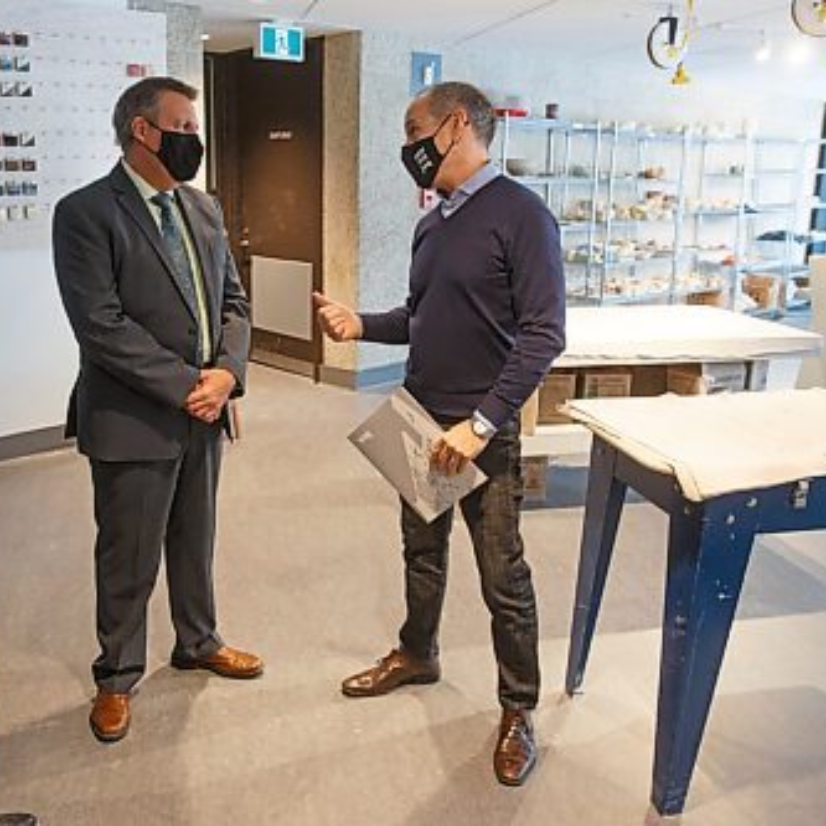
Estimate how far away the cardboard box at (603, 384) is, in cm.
382.8
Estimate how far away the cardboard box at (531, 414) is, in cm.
366.4
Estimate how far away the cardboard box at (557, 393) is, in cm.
380.3
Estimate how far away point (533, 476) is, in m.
3.887
